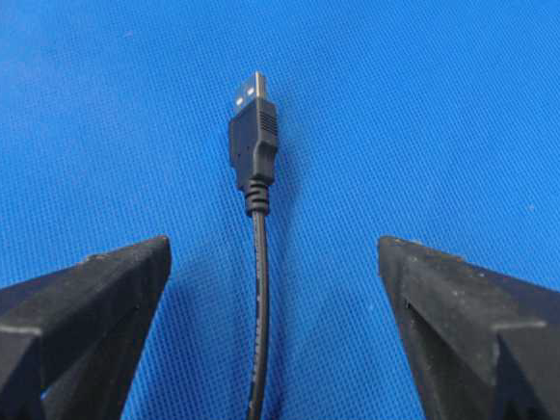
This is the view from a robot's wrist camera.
Input: How far from the camera would you say the spot at (22, 228) is? (in inches)
Output: Approximately 7.1 in
Input: For the spot at (91, 184) and the spot at (495, 340), which is farther from the camera?
Output: The spot at (91, 184)
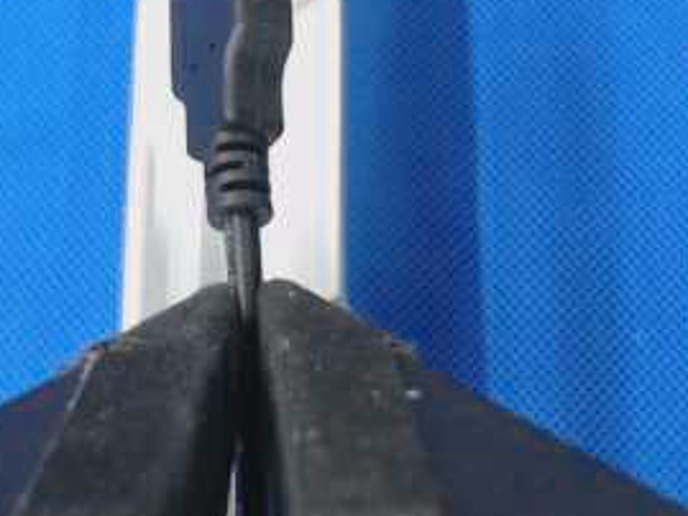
Input: How far from the camera would you say the spot at (80, 412) is? (in inches)
Output: Approximately 4.6 in
Input: For the spot at (187, 351) and the spot at (47, 335), which is farther from the camera?
Output: The spot at (47, 335)
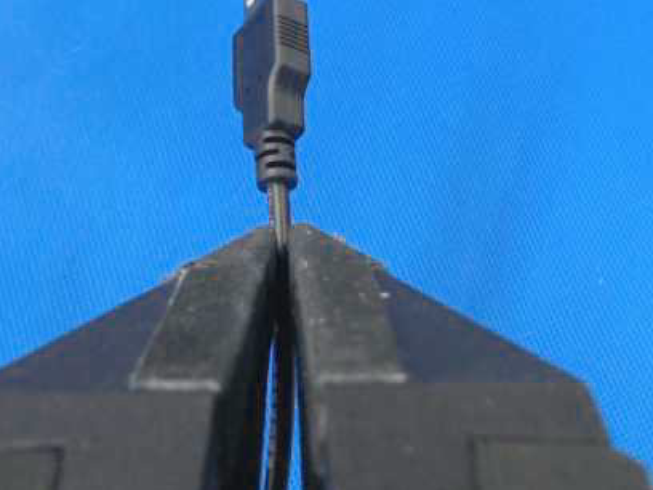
Input: How far from the camera would you say the spot at (525, 260) is? (in inches)
Output: Approximately 10.2 in
Input: For the spot at (570, 385) and the spot at (602, 258), which is farther from the camera?
Output: The spot at (602, 258)
